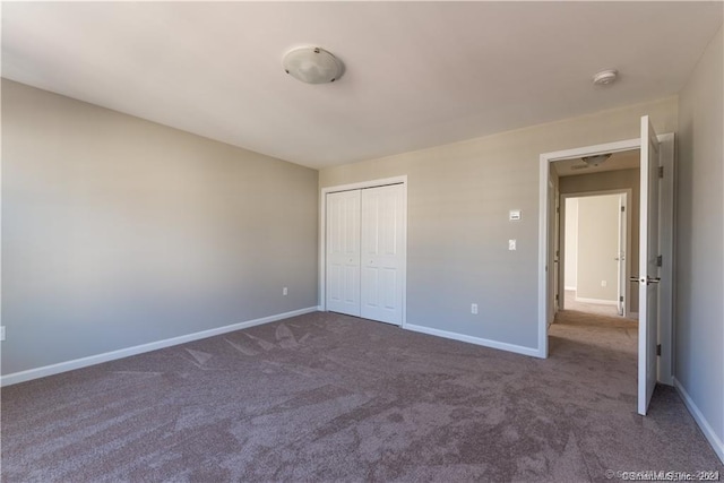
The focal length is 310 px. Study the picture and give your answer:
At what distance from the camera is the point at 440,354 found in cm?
329

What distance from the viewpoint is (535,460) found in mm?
1679

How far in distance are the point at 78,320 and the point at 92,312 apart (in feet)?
0.37

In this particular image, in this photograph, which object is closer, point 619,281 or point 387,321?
point 387,321

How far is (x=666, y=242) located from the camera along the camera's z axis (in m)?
2.61

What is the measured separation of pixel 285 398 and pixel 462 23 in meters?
2.78

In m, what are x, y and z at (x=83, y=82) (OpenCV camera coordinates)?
(-2.27, -1.30, 2.50)

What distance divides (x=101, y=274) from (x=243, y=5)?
9.20 ft

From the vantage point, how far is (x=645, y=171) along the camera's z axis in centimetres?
205

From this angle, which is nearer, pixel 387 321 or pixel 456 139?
pixel 456 139

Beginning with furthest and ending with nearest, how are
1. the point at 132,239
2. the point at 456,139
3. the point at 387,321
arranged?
the point at 387,321 → the point at 456,139 → the point at 132,239

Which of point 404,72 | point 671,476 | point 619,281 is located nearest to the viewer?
point 671,476

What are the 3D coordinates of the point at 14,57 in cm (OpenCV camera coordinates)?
(-248, -131, 219)

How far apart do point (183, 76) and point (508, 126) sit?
309 cm

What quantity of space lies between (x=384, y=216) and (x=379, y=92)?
87.2 inches

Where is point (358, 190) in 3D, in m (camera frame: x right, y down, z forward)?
(-0.06, -0.82, 4.92)

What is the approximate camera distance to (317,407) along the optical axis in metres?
2.21

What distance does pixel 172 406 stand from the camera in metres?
2.23

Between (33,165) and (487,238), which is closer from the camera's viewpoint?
(33,165)

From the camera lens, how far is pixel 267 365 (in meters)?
2.96

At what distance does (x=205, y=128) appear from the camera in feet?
11.4

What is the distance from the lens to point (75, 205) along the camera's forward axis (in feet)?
9.29

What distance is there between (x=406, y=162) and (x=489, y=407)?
124 inches
